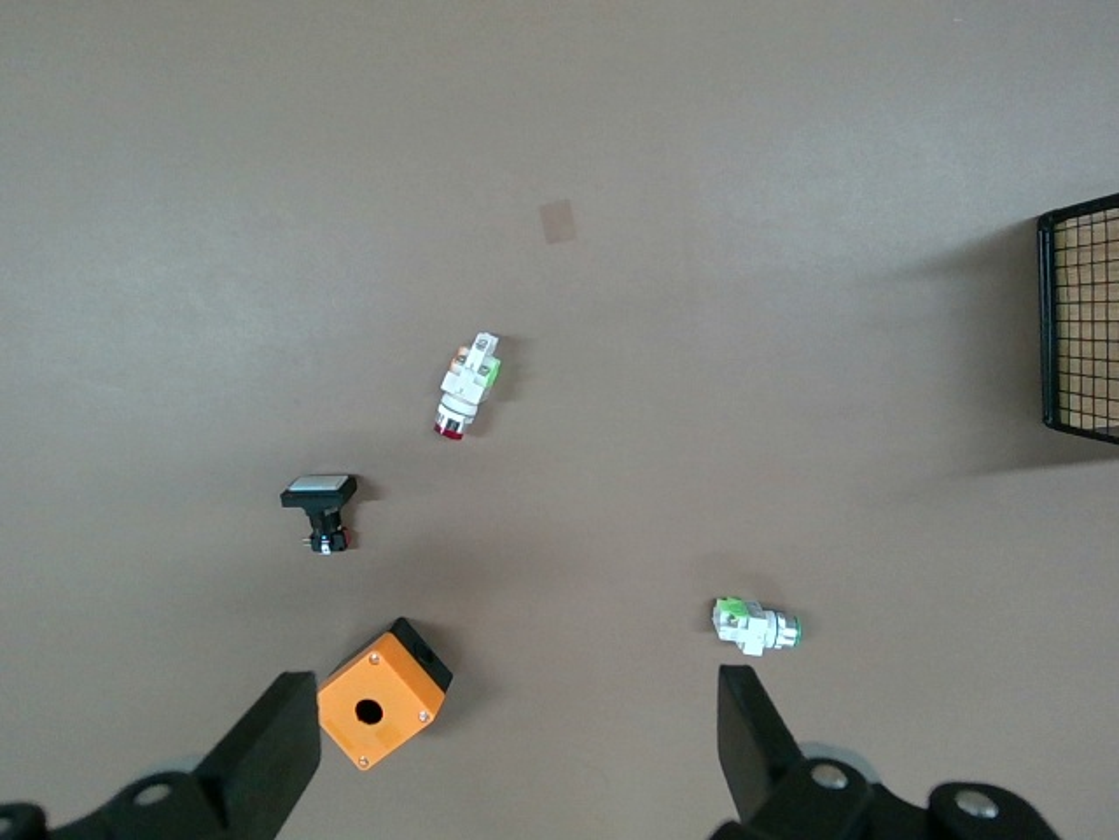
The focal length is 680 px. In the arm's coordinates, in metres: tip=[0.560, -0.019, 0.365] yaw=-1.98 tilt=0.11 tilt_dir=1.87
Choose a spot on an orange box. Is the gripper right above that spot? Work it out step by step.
Orange box: at (382, 690)
Spot straight below the gripper: (592, 431)
Offset right in the picture ≈ -0.157 m
Offset up in the picture ≈ -0.185 m
Picture right, in the arm's axes = (cos(yaw), sin(yaw)) = (cos(-1.98), sin(-1.98)) = (-0.398, -0.917)
Picture up, in the arm's axes = (-sin(yaw), cos(yaw)) = (0.917, -0.398)
Move = offset right · picture right + offset up · picture up = -0.157 · (-0.398, -0.917) + (-0.185) · (0.917, -0.398) = (-0.107, 0.218) m
New position = tip + move = (0.560, -0.019) + (-0.107, 0.218) = (0.453, 0.199) m
Length of the move = √((-0.107)² + 0.218²) = 0.243 m
Lined up (within 0.02 m)? 0.243 ≥ 0.02, so no
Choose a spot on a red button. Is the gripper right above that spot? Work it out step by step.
Red button: at (467, 385)
Spot straight below the gripper: (592, 431)
Offset right in the picture ≈ -0.089 m
Offset up in the picture ≈ 0.040 m
Picture right, in the arm's axes = (cos(yaw), sin(yaw)) = (cos(-1.98), sin(-1.98)) = (-0.398, -0.917)
Picture up, in the arm's axes = (-sin(yaw), cos(yaw)) = (0.917, -0.398)
Move = offset right · picture right + offset up · picture up = -0.089 · (-0.398, -0.917) + 0.040 · (0.917, -0.398) = (0.072, 0.066) m
New position = tip + move = (0.560, -0.019) + (0.072, 0.066) = (0.632, 0.047) m
Length of the move = √(0.072² + 0.066²) = 0.098 m
Lined up (within 0.02 m)? 0.098 ≥ 0.02, so no
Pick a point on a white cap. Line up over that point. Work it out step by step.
White cap: at (320, 508)
Spot straight below the gripper: (592, 431)
Offset right in the picture ≈ -0.207 m
Offset up in the picture ≈ -0.053 m
Picture right, in the arm's axes = (cos(yaw), sin(yaw)) = (cos(-1.98), sin(-1.98)) = (-0.398, -0.917)
Picture up, in the arm's axes = (-sin(yaw), cos(yaw)) = (0.917, -0.398)
Move = offset right · picture right + offset up · picture up = -0.207 · (-0.398, -0.917) + (-0.053) · (0.917, -0.398) = (0.034, 0.211) m
New position = tip + move = (0.560, -0.019) + (0.034, 0.211) = (0.594, 0.192) m
Length of the move = √(0.034² + 0.211²) = 0.214 m
Lined up to begin with (within 0.02 m)? 0.214 ≥ 0.02, so no
